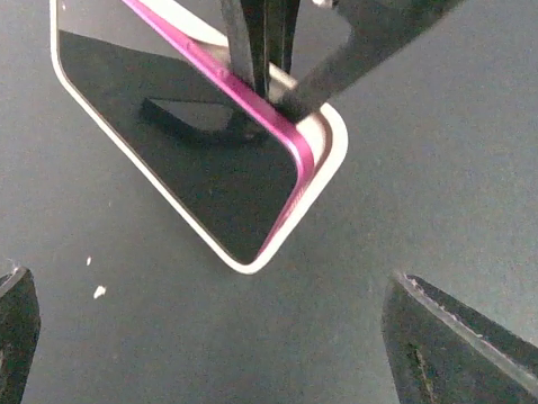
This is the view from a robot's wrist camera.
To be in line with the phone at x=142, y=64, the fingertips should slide 2.6 centimetres left.
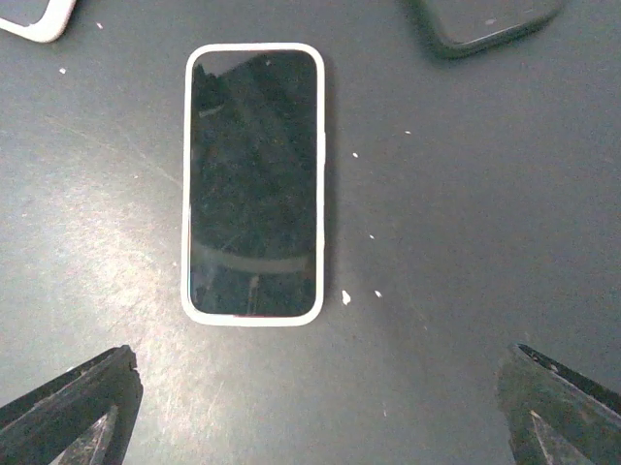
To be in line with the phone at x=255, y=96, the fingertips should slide 3.3 centimetres left.
